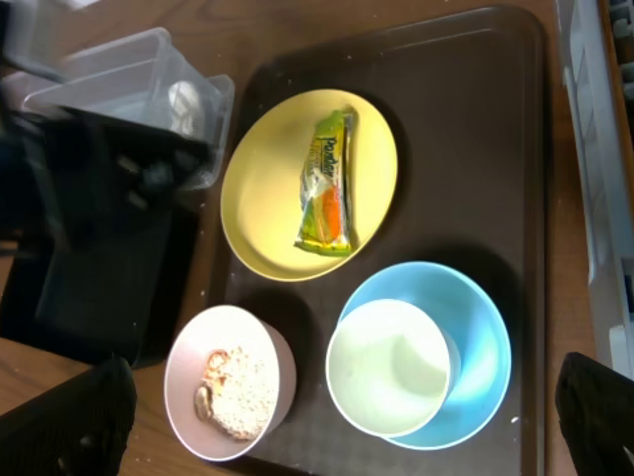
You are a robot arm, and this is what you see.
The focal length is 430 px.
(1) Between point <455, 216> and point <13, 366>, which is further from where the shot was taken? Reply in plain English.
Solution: That would be point <13, 366>.
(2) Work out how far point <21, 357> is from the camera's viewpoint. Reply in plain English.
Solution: Estimated at 565 millimeters.
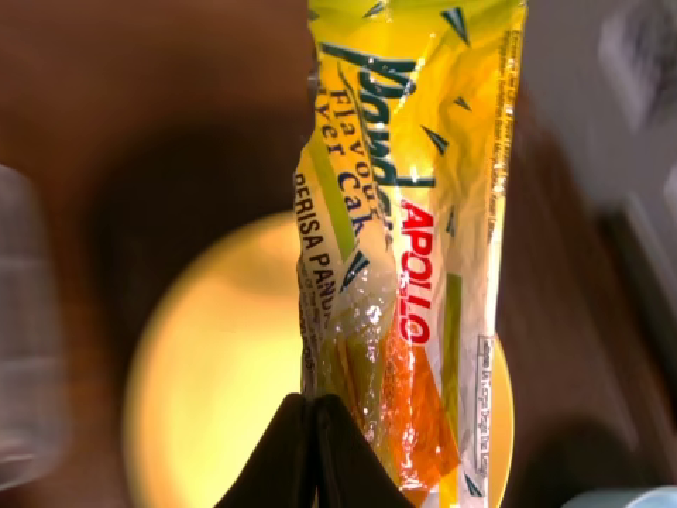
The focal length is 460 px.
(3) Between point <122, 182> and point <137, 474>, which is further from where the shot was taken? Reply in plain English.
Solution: That would be point <122, 182>.
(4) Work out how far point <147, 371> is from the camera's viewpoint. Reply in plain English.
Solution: Estimated at 184 millimeters.
